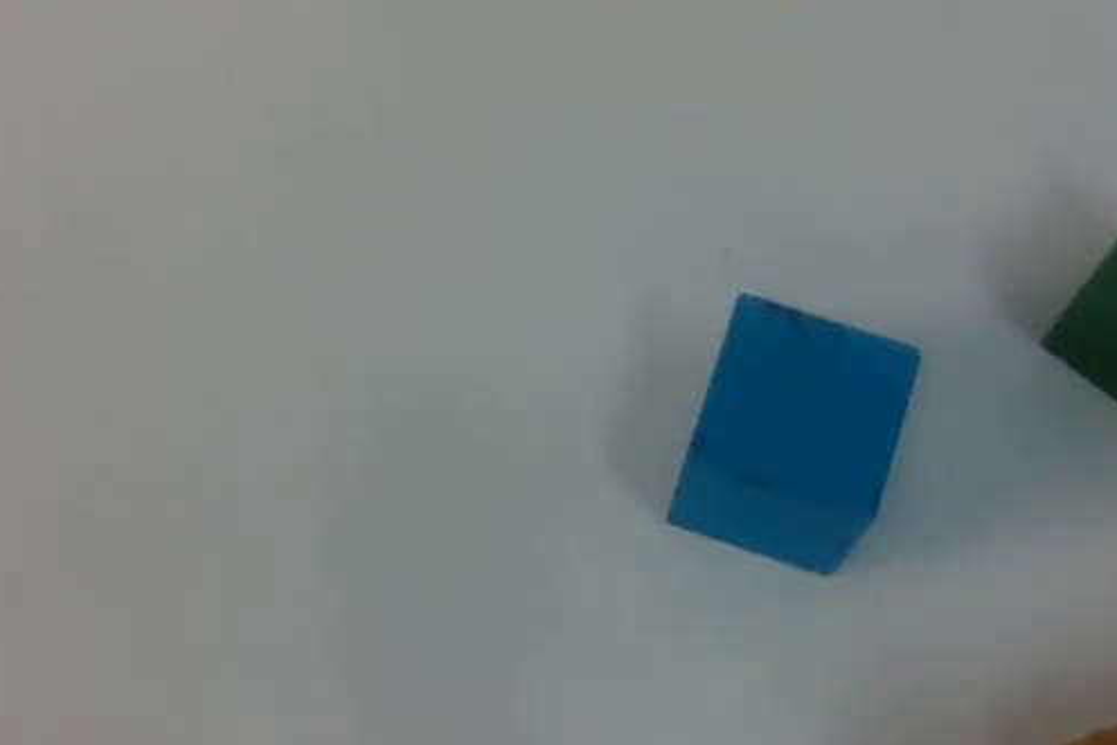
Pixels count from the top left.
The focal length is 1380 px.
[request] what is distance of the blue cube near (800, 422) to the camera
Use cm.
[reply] 34.7 cm.
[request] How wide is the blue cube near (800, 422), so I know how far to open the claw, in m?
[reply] 0.048 m.
